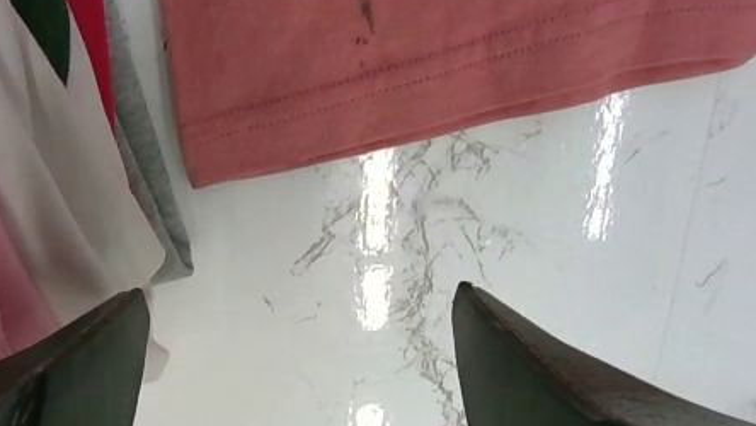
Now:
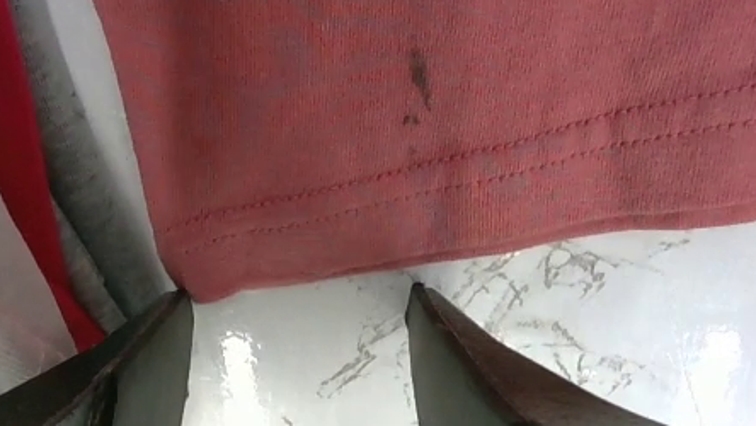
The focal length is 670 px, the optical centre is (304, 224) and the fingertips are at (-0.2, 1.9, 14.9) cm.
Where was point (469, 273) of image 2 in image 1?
[400, 161]
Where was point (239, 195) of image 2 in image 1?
[242, 98]
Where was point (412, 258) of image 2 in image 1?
[361, 146]
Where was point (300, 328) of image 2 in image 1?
[280, 210]
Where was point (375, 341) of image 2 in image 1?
[335, 222]
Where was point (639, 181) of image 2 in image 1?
[506, 82]
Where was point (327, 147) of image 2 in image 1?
[305, 61]
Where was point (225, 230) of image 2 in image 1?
[231, 126]
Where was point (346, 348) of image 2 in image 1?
[314, 229]
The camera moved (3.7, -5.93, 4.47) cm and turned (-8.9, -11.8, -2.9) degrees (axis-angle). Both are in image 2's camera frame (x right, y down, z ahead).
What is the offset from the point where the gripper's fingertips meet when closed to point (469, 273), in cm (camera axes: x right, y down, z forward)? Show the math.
Match in image 1: (400, 161)
Lens distortion: small
Without the rotation = (400, 161) rotated by (8.9, 11.8, 2.9) degrees = (559, 56)
Parallax in y = 56 − 273 = -217 px
Pixels from centre = 56 − 224 = -168 px
Depth = (focal length × move down − pixels from centre × move ahead) / parallax = (670 × (-5.93) − (-168) × 4.47) / (-217) = (-3973.1 − (-750.96)) / (-217) = -3222.14 / (-217) = 14.8 cm
Right of the camera = (x − centre x) × depth / focal length = (469 − 304) × 14.8 / 670 = 3.6 cm
Down from the camera = (y − centre y) × depth / focal length = (273 − 224) × 14.8 / 670 = 1.1 cm
Offset = (right, down, depth) − fingertips = (3.6, 1.1, 14.8) − (-0.2, 1.9, 14.9) = (3.8, -0.8, -0.1) cm
Would closing now pinch that exact spot? maybe
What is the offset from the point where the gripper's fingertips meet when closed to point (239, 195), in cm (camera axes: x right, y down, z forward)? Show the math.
Match in image 1: (242, 98)
Lens distortion: small
Without the rotation = (242, 98) rotated by (8.9, 11.8, 2.9) degrees = (391, -14)
Parallax in y = -14 − 195 = -209 px
Pixels from centre = -14 − 224 = -238 px
Depth = (focal length × move down − pixels from centre × move ahead) / parallax = (670 × (-5.93) − (-238) × 4.47) / (-209) = (-3973.1 − (-1063.86)) / (-209) = -2909.24 / (-209) = 13.9 cm
Right of the camera = (x − centre x) × depth / focal length = (239 − 304) × 13.9 / 670 = -1.3 cm
Down from the camera = (y − centre y) × depth / focal length = (195 − 224) × 13.9 / 670 = -0.6 cm
Offset = (right, down, depth) − fingertips = (-1.3, -0.6, 13.9) − (-0.2, 1.9, 14.9) = (-1.1, -2.5, -1.0) cm
Would closing now pinch that exact spot? no
